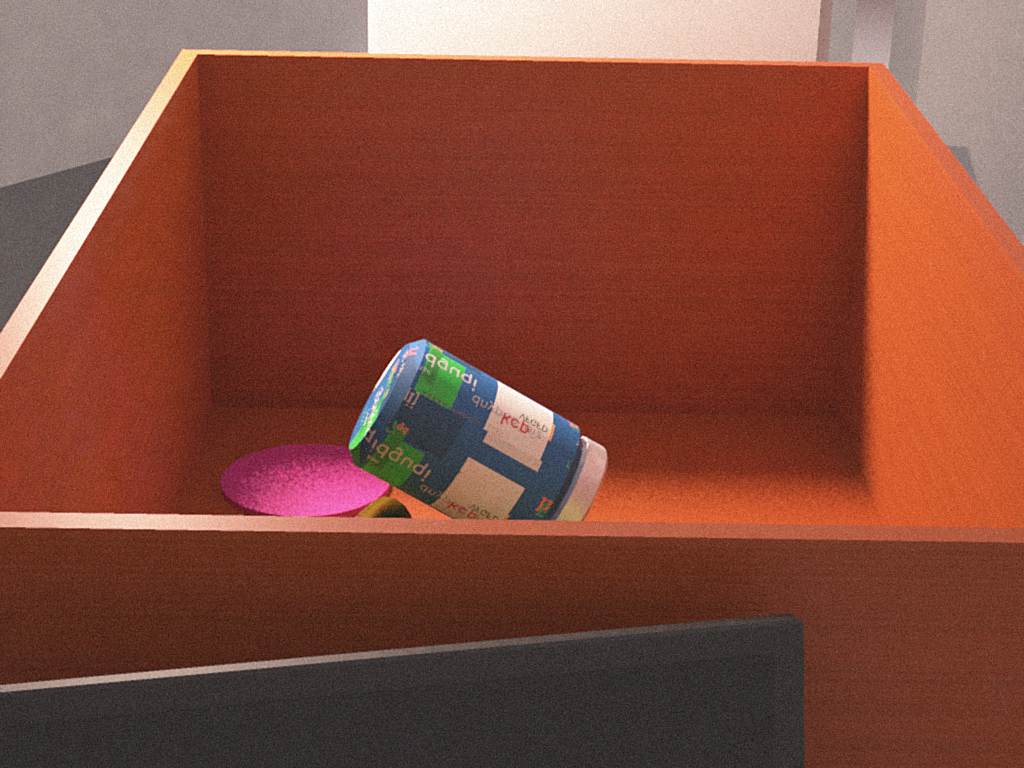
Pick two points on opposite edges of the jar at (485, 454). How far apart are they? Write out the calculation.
Actual size ≈ 12.6 cm
Edges: (372, 392), (588, 512)
Size in pixels = sqrt((588 - 372)^2 + (512 - 392)^2) = 247 px
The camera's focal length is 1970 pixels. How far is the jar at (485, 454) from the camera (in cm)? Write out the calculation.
Depth = focal length * actual size / size in pixels = 1970 * 12.6 / 247 = 100.5 cm
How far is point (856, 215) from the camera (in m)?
1.15
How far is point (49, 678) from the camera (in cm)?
59.1
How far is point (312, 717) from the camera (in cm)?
52.4
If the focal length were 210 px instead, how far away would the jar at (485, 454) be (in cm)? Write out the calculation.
Depth = focal length * actual size / size in pixels = 210 * 12.6 / 247 = 10.7 cm
